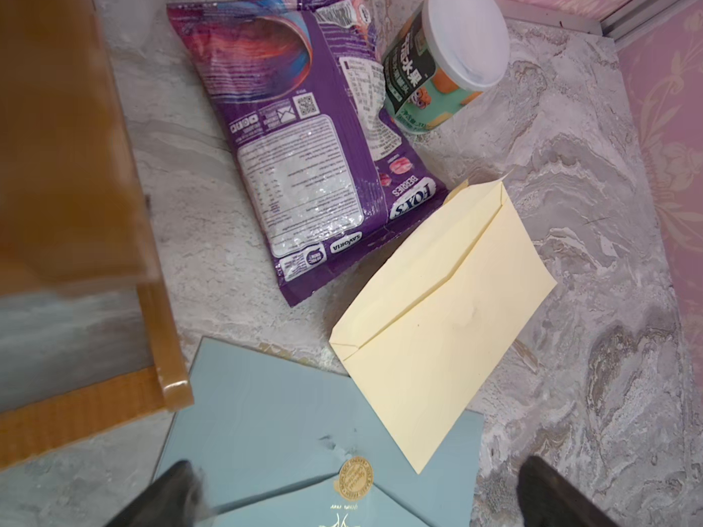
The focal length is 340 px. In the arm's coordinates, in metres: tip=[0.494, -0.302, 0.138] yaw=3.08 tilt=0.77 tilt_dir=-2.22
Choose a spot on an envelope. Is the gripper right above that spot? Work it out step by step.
Envelope: at (425, 332)
Going straight down, the gripper lands at: (262, 403)
Error right in the picture ≈ 0.119 m
Error up in the picture ≈ 0.039 m
Picture right, in the arm's axes = (cos(yaw), sin(yaw)) = (cos(3.08), sin(3.08)) = (-0.998, 0.062)
Picture up, in the arm's axes = (-sin(yaw), cos(yaw)) = (-0.062, -0.998)
Move = error right × picture right + error up × picture up = 0.119 × (-0.998, 0.062) + 0.039 × (-0.062, -0.998) = (-0.121, -0.032) m
New position = tip + move = (0.494, -0.302) + (-0.121, -0.032) = (0.373, -0.334) m
Distance to move = √((-0.121)² + (-0.032)²) = 0.125 m
Lined up (within 0.02 m)? 0.125 ≥ 0.02, so no
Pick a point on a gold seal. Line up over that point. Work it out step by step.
Gold seal: at (354, 481)
Going straight down, the gripper lands at: (262, 403)
Error right in the picture ≈ 0.061 m
Error up in the picture ≈ -0.049 m
Picture right, in the arm's axes = (cos(yaw), sin(yaw)) = (cos(3.08), sin(3.08)) = (-0.998, 0.062)
Picture up, in the arm's axes = (-sin(yaw), cos(yaw)) = (-0.062, -0.998)
Move = error right × picture right + error up × picture up = 0.061 × (-0.998, 0.062) + (-0.049) × (-0.062, -0.998) = (-0.058, 0.053) m
New position = tip + move = (0.494, -0.302) + (-0.058, 0.053) = (0.436, -0.249) m
Distance to move = √((-0.058)² + 0.053²) = 0.079 m
Lined up already (within 0.02 m)? 0.079 ≥ 0.02, so no
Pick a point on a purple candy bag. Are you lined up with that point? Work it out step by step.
Purple candy bag: at (341, 184)
Going straight down, the gripper lands at: (262, 403)
Error right in the picture ≈ 0.032 m
Error up in the picture ≈ 0.118 m
Picture right, in the arm's axes = (cos(yaw), sin(yaw)) = (cos(3.08), sin(3.08)) = (-0.998, 0.062)
Picture up, in the arm's axes = (-sin(yaw), cos(yaw)) = (-0.062, -0.998)
Move = error right × picture right + error up × picture up = 0.032 × (-0.998, 0.062) + 0.118 × (-0.062, -0.998) = (-0.039, -0.116) m
New position = tip + move = (0.494, -0.302) + (-0.039, -0.116) = (0.455, -0.418) m
Distance to move = √((-0.039)² + (-0.116)²) = 0.122 m
Lined up (within 0.02 m)? 0.122 ≥ 0.02, so no
